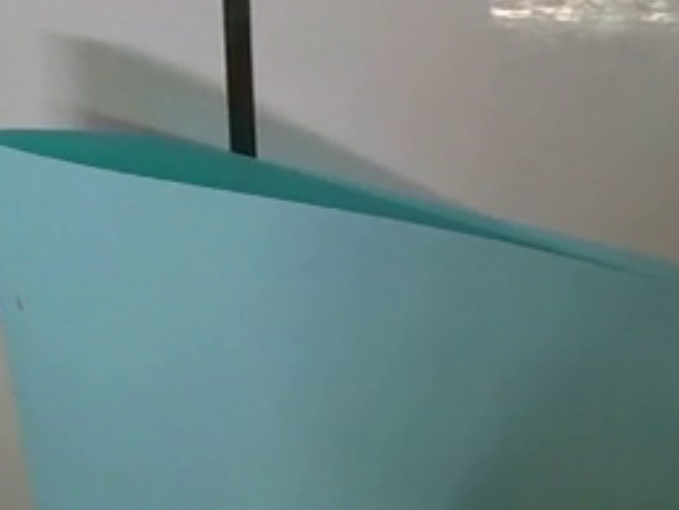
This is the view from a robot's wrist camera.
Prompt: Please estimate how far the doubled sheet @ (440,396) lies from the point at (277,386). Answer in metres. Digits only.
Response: 0.019

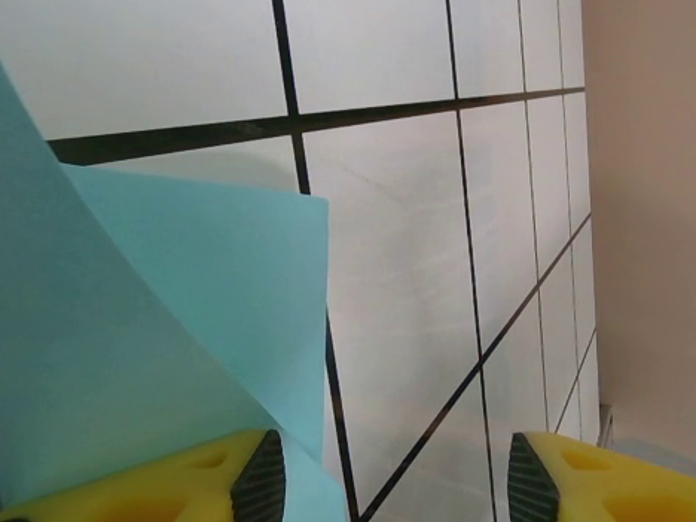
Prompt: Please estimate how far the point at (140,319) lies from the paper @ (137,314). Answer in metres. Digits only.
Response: 0.001

